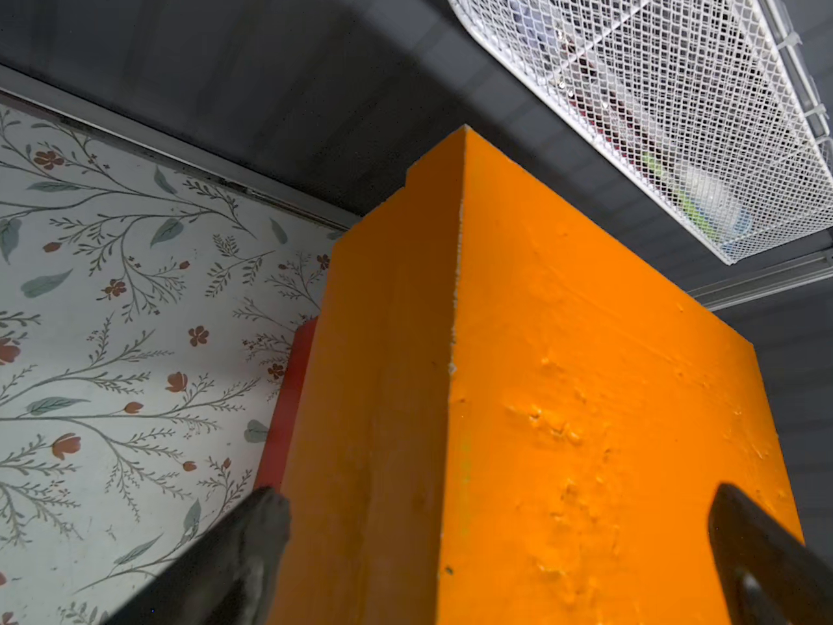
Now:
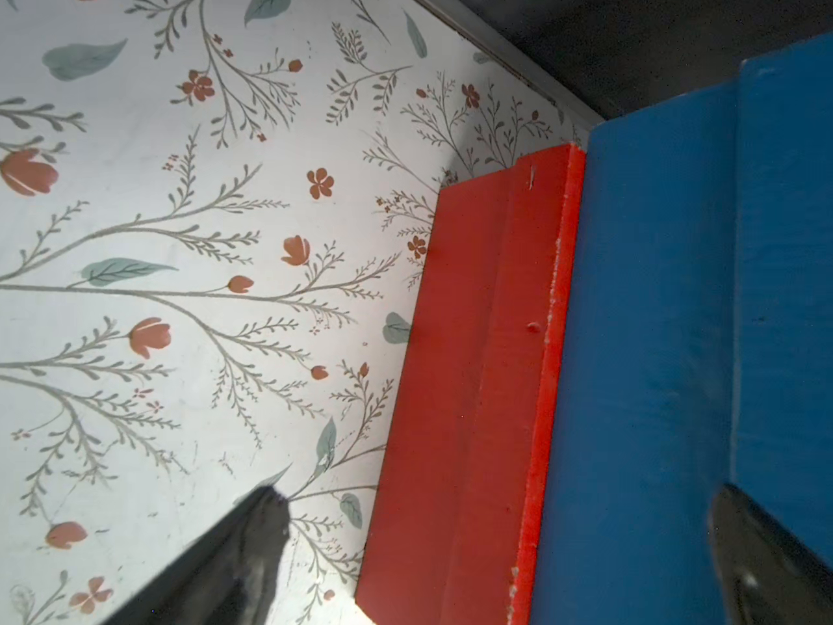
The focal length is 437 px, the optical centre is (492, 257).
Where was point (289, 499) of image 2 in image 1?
[158, 561]
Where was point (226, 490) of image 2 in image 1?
[109, 553]
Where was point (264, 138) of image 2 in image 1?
[158, 312]
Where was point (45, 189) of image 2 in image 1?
[11, 360]
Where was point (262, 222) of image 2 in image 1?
[153, 365]
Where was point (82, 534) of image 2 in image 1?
[3, 581]
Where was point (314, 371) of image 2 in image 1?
[185, 465]
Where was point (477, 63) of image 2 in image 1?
[330, 239]
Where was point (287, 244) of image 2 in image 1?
[170, 378]
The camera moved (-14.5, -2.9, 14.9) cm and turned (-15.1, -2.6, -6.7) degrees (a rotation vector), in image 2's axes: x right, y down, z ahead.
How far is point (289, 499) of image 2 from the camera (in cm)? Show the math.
Same point in image 1: (158, 561)
Lens distortion: small, but non-square pixels can throw off triangulation
Depth ≈ 23.1 cm
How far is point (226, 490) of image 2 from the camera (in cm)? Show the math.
Same point in image 1: (109, 553)
Lens distortion: small, but non-square pixels can throw off triangulation
Depth ≈ 21.1 cm
